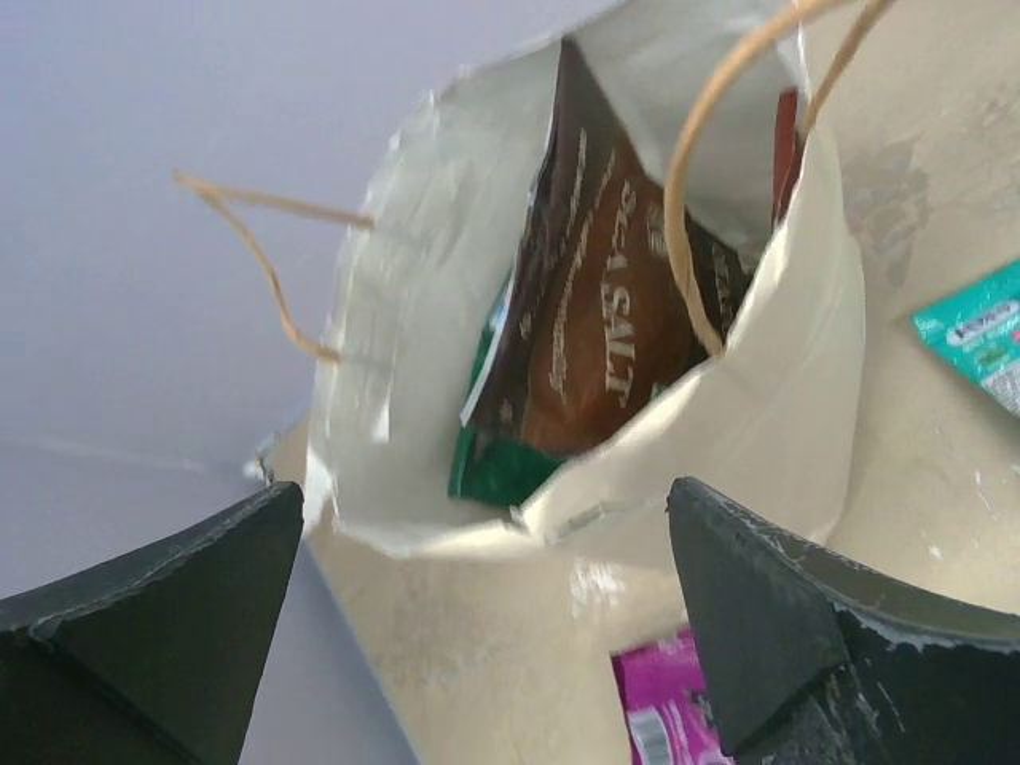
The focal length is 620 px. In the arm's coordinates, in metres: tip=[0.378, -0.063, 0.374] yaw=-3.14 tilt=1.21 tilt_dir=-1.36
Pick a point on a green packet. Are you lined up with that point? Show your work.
Green packet: pixel (494, 470)
Spot straight below the gripper: (623, 529)
Gap right in the picture ≈ -0.109 m
Gap up in the picture ≈ 0.048 m
Picture right, in the arm's axes = (cos(yaw), sin(yaw)) = (cos(-3.14), sin(-3.14)) = (-1.000, -0.002)
Picture up, in the arm's axes = (-sin(yaw), cos(yaw)) = (0.002, -1.000)
Move = gap right × picture right + gap up × picture up = -0.109 × (-1.000, -0.002) + 0.048 × (0.002, -1.000) = (0.109, -0.048) m
Goal = tip + move = (0.378, -0.063) + (0.109, -0.048) = (0.487, -0.111) m
Distance to move = √(0.109² + (-0.048)²) = 0.119 m
Lined up (within 0.02 m)? 0.119 ≥ 0.02, so no
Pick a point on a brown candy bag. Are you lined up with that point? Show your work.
Brown candy bag: pixel (596, 335)
Spot straight below the gripper: (623, 529)
Gap right in the picture ≈ -0.018 m
Gap up in the picture ≈ 0.094 m
Picture right, in the arm's axes = (cos(yaw), sin(yaw)) = (cos(-3.14), sin(-3.14)) = (-1.000, -0.002)
Picture up, in the arm's axes = (-sin(yaw), cos(yaw)) = (0.002, -1.000)
Move = gap right × picture right + gap up × picture up = -0.018 × (-1.000, -0.002) + 0.094 × (0.002, -1.000) = (0.018, -0.094) m
Goal = tip + move = (0.378, -0.063) + (0.018, -0.094) = (0.396, -0.157) m
Distance to move = √(0.018² + (-0.094)²) = 0.096 m
Lined up (within 0.02 m)? 0.096 ≥ 0.02, so no
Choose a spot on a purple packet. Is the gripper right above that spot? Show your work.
Purple packet: pixel (660, 681)
Spot straight below the gripper: (623, 529)
Gap right in the picture ≈ -0.048 m, ignoring height (the point only appears right of the landing spot because of the viewpoint)
Gap up in the picture ≈ -0.076 m
Picture right, in the arm's axes = (cos(yaw), sin(yaw)) = (cos(-3.14), sin(-3.14)) = (-1.000, -0.002)
Picture up, in the arm's axes = (-sin(yaw), cos(yaw)) = (0.002, -1.000)
Move = gap right × picture right + gap up × picture up = -0.048 × (-1.000, -0.002) + (-0.076) × (0.002, -1.000) = (0.048, 0.076) m
Goal = tip + move = (0.378, -0.063) + (0.048, 0.076) = (0.426, 0.013) m
Distance to move = √(0.048² + 0.076²) = 0.090 m
Lined up (within 0.02 m)? 0.090 ≥ 0.02, so no
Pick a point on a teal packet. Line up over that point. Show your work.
Teal packet: pixel (972, 327)
Spot straight below the gripper: (623, 529)
Gap right in the picture ≈ 0.166 m
Gap up in the picture ≈ 0.140 m
Picture right, in the arm's axes = (cos(yaw), sin(yaw)) = (cos(-3.14), sin(-3.14)) = (-1.000, -0.002)
Picture up, in the arm's axes = (-sin(yaw), cos(yaw)) = (0.002, -1.000)
Move = gap right × picture right + gap up × picture up = 0.166 × (-1.000, -0.002) + 0.140 × (0.002, -1.000) = (-0.166, -0.140) m
Goal = tip + move = (0.378, -0.063) + (-0.166, -0.140) = (0.212, -0.203) m
Distance to move = √((-0.166)² + (-0.140)²) = 0.217 m
Lined up already (within 0.02 m)? 0.217 ≥ 0.02, so no
